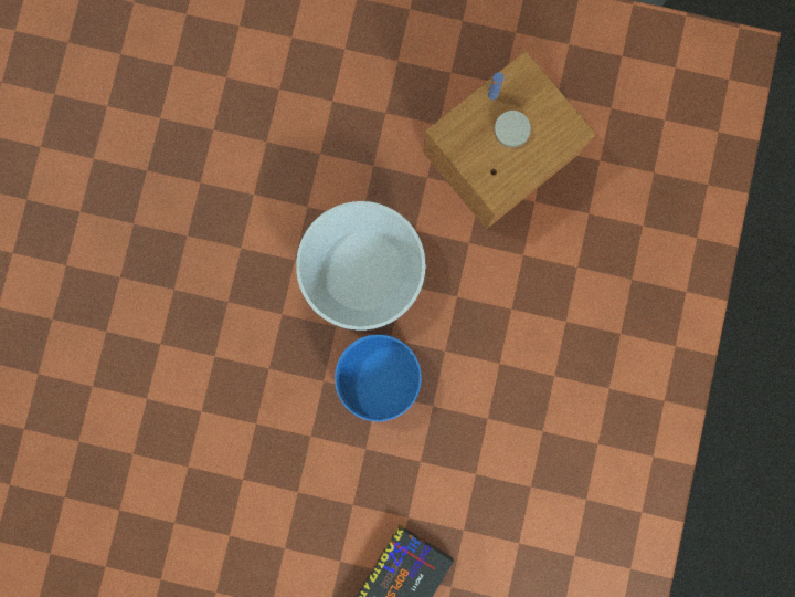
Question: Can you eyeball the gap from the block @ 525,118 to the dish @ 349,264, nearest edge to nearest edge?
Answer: about 4.9 cm

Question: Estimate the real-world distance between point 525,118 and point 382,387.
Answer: about 22.7 cm

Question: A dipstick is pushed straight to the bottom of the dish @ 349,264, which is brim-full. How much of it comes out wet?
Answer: about 3.6 cm

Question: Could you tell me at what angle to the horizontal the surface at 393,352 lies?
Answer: about 0°

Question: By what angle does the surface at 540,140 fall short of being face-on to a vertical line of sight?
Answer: about 0°

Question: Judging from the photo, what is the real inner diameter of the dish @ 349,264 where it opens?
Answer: about 9.1 cm

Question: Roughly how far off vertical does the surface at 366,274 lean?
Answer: about 90°

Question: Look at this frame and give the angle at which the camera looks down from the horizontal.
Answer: about 86°

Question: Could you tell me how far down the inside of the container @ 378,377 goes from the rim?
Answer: about 2.7 cm

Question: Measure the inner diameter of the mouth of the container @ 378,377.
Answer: about 6.2 cm

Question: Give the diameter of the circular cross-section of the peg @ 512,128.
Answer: about 2.6 cm

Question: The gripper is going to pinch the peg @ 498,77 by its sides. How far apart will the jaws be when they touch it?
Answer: about 0.8 cm

